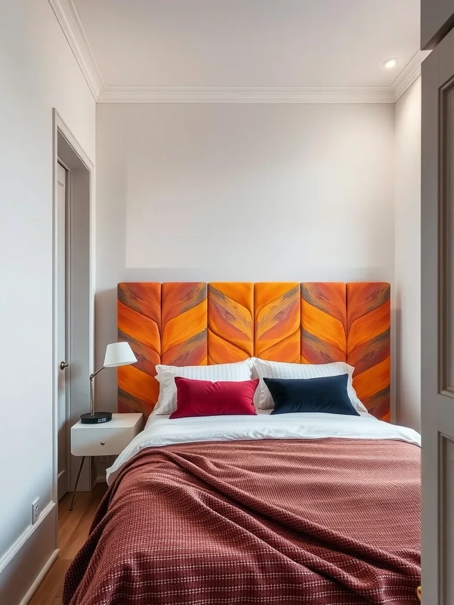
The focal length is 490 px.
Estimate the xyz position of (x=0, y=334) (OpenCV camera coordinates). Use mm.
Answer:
(-880, 125, 1898)

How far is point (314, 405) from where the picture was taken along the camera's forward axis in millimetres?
3252

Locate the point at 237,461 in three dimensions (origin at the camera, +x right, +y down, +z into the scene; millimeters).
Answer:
(51, 740, 2264)

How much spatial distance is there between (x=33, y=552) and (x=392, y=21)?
350 cm

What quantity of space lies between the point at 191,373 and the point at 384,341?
1.53 m

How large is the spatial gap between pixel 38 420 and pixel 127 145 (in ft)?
7.66

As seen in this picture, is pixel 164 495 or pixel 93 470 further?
pixel 93 470

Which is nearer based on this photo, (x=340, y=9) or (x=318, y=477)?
(x=318, y=477)

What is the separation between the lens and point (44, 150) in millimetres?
2461

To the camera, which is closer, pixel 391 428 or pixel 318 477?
pixel 318 477

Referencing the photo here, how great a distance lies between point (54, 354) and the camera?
104 inches

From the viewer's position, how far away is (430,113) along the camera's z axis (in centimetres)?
85

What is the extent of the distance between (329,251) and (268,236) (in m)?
0.51

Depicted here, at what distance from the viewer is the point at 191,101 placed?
3.86 metres

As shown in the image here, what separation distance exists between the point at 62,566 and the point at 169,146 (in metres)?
2.95

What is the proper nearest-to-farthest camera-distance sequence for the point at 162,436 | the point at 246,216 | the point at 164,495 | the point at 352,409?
the point at 164,495, the point at 162,436, the point at 352,409, the point at 246,216

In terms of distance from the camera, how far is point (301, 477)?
81.0 inches

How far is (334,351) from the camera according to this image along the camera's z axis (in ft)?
12.5

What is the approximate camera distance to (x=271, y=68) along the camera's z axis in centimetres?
352

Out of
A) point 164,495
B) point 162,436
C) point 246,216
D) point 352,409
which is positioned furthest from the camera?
point 246,216

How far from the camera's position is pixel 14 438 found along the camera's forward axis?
2057 mm

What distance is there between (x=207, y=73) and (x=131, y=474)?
2.84 m

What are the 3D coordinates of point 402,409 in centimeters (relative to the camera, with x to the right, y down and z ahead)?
(136, 83, 379)
